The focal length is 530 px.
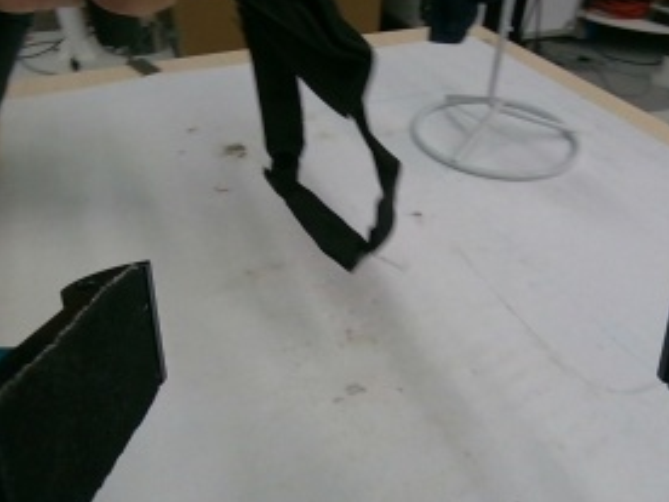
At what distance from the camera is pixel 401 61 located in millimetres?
572

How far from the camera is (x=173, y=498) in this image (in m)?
0.207

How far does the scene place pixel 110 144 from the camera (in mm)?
430

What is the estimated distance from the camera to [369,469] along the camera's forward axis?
216 mm

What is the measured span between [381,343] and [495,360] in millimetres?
57

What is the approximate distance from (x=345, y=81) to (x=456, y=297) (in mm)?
179

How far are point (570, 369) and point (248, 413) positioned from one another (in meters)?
0.156

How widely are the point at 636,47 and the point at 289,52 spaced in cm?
296.6

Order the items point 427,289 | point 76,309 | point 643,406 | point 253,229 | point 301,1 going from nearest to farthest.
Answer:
point 76,309, point 301,1, point 643,406, point 427,289, point 253,229

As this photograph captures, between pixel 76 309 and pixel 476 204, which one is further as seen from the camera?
pixel 476 204

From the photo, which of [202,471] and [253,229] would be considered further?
[253,229]

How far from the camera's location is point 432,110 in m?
0.474

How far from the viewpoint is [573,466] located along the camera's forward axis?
0.215m

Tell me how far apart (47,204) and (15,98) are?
7.83 inches

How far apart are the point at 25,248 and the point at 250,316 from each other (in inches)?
6.15

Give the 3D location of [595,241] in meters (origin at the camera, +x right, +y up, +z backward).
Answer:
(0.168, 0.006, -0.333)

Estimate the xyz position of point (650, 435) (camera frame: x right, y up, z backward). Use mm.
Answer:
(140, -82, -226)

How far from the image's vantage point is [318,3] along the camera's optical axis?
0.142 m

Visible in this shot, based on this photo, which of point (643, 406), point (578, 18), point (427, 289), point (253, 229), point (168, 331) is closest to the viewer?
point (643, 406)

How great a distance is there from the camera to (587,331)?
0.273 m

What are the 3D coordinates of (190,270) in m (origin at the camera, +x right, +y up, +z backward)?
(-0.084, -0.011, -0.311)

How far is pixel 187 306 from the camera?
0.288m

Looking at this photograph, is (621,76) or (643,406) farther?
(621,76)
